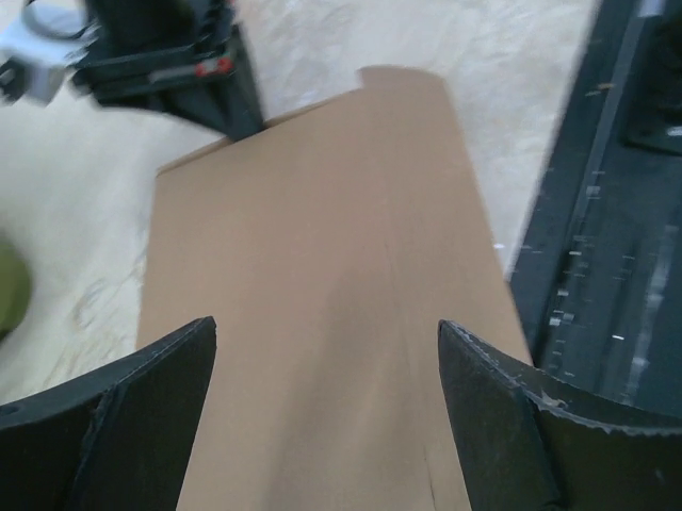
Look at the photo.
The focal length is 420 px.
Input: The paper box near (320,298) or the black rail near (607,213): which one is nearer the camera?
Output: the paper box
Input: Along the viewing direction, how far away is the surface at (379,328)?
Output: approximately 9.4 in
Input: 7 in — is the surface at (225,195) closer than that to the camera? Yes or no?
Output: no
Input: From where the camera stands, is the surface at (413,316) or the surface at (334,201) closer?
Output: the surface at (413,316)
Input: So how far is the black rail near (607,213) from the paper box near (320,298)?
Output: approximately 9.6 in
